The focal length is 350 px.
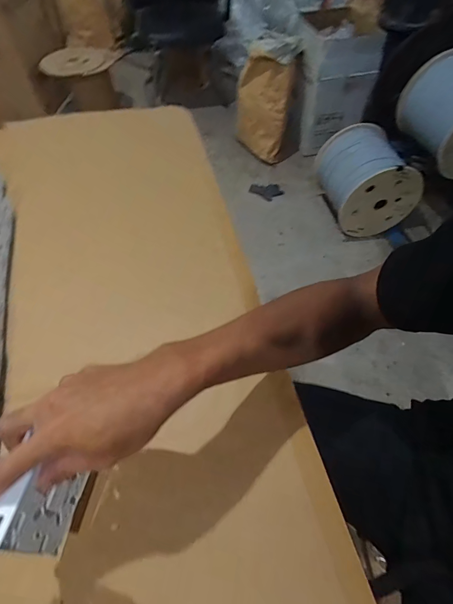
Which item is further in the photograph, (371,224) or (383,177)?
(371,224)

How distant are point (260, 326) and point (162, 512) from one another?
0.688 feet

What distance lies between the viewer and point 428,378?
3.744 feet

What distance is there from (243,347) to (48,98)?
213.6 cm

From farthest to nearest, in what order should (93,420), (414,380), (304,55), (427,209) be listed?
(304,55) → (427,209) → (414,380) → (93,420)

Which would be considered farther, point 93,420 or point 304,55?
point 304,55

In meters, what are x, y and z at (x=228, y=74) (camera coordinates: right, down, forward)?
(0.017, -1.597, 2.479)

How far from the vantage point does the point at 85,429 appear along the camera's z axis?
250 mm

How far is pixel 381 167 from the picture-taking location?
1.418 meters

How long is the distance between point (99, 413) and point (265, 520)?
0.210 metres

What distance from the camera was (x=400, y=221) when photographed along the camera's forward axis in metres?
1.561

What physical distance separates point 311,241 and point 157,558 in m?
1.410

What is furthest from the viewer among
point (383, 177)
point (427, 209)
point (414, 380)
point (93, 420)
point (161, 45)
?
point (161, 45)

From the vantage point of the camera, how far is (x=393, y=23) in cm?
160.0

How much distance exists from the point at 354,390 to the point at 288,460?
0.899m

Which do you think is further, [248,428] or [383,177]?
[383,177]

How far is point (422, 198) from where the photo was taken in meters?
1.500

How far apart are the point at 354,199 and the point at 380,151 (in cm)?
20.9

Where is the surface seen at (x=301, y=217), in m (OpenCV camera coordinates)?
(0.347, -0.393, 1.636)

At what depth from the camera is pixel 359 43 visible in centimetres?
160.2

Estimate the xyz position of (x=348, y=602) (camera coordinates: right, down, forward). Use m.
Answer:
(0.108, 0.267, 0.313)

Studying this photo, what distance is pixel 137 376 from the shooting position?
0.272 m

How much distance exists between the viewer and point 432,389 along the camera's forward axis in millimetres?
1137
